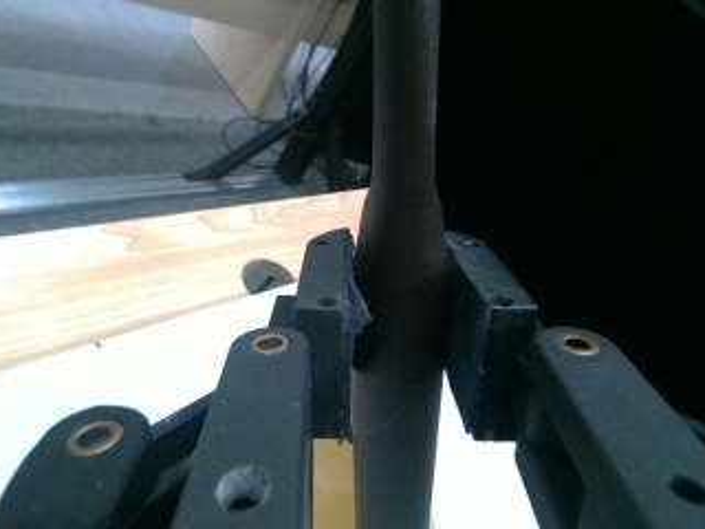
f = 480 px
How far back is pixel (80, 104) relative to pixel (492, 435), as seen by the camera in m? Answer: 1.37 m.
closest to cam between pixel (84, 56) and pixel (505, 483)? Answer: Pixel (505, 483).
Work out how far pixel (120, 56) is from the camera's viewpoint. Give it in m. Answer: 1.72 m.
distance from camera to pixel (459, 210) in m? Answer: 1.28 m.
